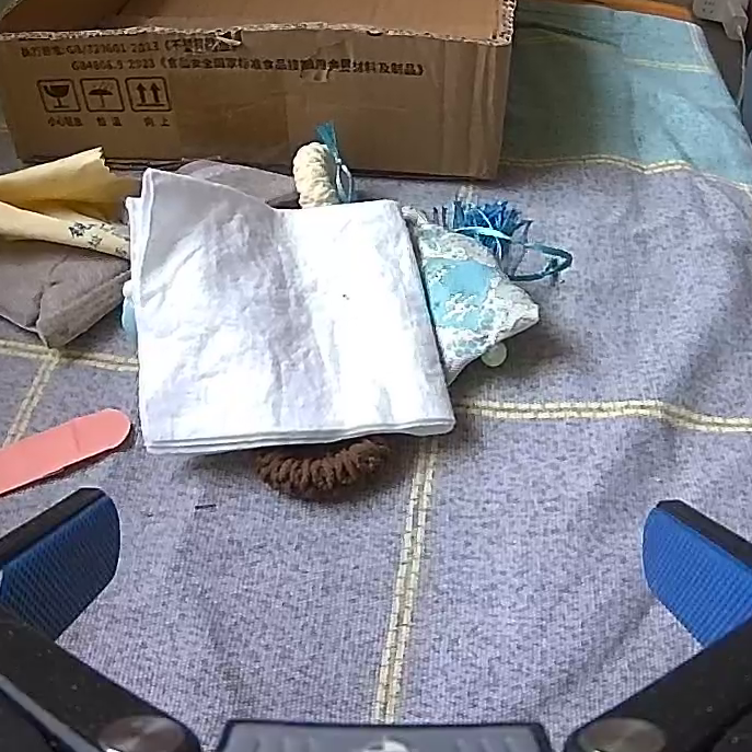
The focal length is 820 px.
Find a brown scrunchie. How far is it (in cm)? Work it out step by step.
Position in the image: (325, 466)
Edge pixels: (261, 480), (386, 465)
Size in pixels = √((386 - 261)² + (480 - 465)²) = 126 px
Real size ≈ 4.1 cm
Depth = focal length · real size / size in pixels = 820 · 4.1 / 126 = 26.7 cm
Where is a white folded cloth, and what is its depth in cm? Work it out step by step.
Position in the image: (281, 319)
Edge pixels: (134, 316), (424, 292)
Size in pixels = √((424 - 134)² + (316 - 292)²) = 291 px
Real size ≈ 10.5 cm
Depth = focal length · real size / size in pixels = 820 · 10.5 / 291 = 29.6 cm
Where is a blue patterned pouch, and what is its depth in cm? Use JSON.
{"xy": [478, 297], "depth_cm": 29.9}
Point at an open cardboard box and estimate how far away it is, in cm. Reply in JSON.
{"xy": [259, 78], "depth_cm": 34.8}
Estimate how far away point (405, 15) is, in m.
0.48
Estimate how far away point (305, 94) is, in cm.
35.2
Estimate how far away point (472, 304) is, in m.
0.30
